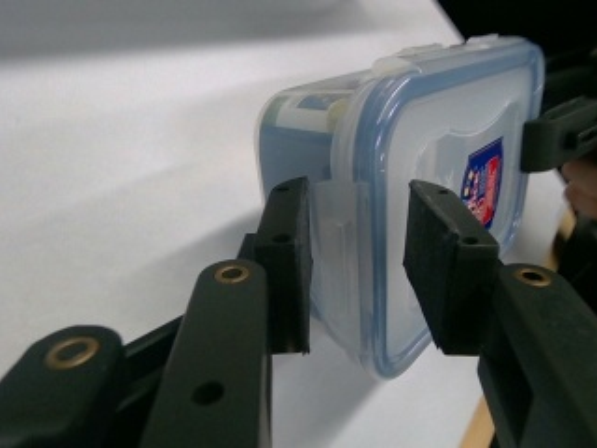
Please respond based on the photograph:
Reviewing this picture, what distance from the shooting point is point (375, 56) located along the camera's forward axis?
30.1 cm

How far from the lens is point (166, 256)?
0.146 m

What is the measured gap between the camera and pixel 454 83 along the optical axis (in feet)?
0.383

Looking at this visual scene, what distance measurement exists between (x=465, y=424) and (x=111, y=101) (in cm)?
21.4

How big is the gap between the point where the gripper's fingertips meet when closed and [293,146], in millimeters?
35

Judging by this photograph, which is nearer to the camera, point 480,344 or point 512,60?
point 480,344

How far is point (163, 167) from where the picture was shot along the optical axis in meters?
0.162

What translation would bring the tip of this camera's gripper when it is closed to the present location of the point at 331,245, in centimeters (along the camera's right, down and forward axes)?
(-1.1, -0.1, -0.3)

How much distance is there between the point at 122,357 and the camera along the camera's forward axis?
61mm

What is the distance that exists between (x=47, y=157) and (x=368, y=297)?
4.50 inches

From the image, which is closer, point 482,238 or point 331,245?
point 482,238

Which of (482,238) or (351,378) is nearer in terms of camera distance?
(482,238)

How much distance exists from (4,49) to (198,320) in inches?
5.59

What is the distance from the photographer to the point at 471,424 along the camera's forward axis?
0.197m

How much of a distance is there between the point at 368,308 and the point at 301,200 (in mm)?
33

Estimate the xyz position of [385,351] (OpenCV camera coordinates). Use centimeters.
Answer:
(2.3, 3.4, 10.7)

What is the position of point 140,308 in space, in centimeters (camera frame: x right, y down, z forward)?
(-5.0, 2.7, 13.3)

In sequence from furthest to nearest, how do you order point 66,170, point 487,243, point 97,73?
1. point 97,73
2. point 66,170
3. point 487,243

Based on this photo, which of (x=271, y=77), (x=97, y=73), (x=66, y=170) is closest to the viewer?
(x=66, y=170)

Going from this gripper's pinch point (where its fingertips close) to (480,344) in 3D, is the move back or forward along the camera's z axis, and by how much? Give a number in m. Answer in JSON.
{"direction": "back", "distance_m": 0.034}

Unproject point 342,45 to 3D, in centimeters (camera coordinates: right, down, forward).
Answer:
(3.1, -12.4, 27.9)

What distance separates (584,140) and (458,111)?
0.084 m

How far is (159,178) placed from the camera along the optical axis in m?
0.158

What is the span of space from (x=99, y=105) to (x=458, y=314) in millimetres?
148

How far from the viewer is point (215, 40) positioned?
21.0 cm

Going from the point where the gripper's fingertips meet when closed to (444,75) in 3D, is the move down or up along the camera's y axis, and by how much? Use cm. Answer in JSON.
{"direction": "up", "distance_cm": 4.9}

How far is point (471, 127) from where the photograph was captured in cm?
13.4
